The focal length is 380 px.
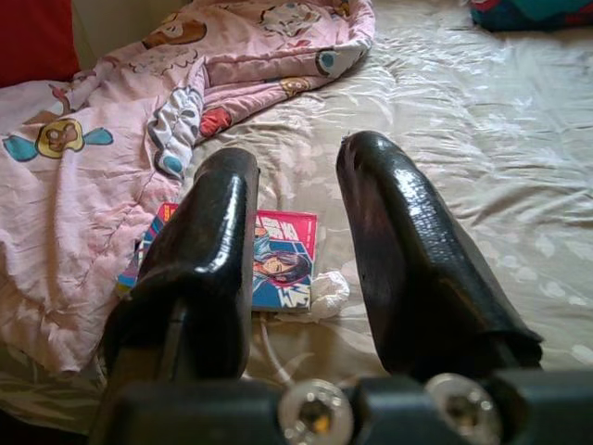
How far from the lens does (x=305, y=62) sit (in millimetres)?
780

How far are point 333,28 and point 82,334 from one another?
95.6 centimetres

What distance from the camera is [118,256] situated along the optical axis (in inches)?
16.56

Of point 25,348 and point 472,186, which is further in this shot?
point 472,186

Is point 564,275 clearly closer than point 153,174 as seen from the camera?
Yes

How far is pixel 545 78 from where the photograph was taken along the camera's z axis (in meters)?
0.799

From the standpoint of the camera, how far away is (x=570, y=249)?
1.465ft

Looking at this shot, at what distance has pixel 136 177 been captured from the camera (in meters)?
0.518

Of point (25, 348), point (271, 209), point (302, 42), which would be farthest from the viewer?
point (302, 42)

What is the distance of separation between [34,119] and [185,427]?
2.489 feet

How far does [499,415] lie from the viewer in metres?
0.058

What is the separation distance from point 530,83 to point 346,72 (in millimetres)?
394

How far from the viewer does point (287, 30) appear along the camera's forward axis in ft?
3.317

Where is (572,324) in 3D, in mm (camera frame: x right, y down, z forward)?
(284, 108, 375)

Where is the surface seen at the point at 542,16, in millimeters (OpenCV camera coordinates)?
(664, -541, 982)

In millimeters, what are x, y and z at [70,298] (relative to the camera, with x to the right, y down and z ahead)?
(-237, 84, 389)

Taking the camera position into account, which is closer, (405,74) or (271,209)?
(271,209)

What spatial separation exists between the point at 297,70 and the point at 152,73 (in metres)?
0.328

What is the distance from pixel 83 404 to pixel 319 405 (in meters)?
0.504

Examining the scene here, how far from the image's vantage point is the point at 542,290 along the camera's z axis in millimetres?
405

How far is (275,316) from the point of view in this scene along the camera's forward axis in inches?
15.22

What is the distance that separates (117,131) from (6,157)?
143mm

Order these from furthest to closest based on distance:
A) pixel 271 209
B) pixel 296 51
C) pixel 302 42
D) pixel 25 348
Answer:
pixel 302 42, pixel 296 51, pixel 271 209, pixel 25 348
